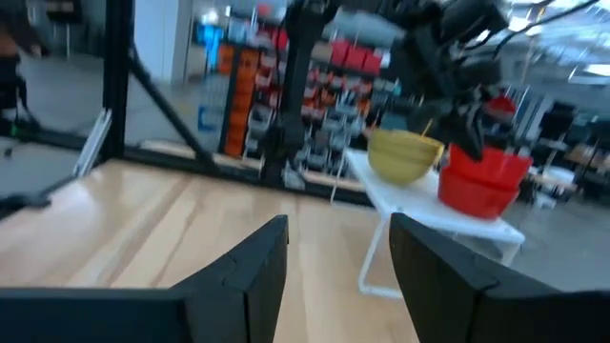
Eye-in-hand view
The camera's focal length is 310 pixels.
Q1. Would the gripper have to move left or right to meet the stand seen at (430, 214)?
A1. Right

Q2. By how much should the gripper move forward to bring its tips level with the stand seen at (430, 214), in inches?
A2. 11.7 in

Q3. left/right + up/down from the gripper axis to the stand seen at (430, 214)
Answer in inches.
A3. 6.7 in right and 6.1 in down

